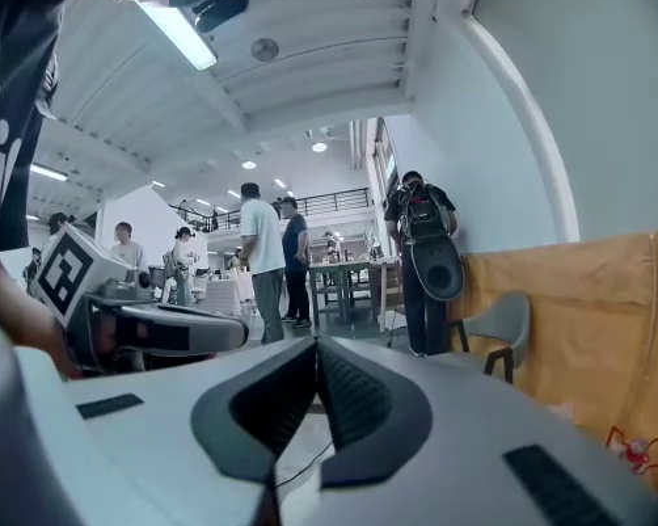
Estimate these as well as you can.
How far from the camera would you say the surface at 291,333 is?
2.249 m.
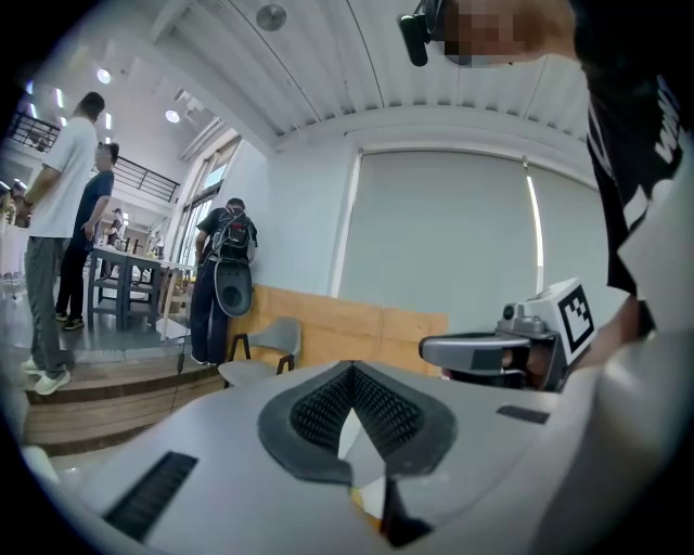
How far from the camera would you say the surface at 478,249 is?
1.075 m.
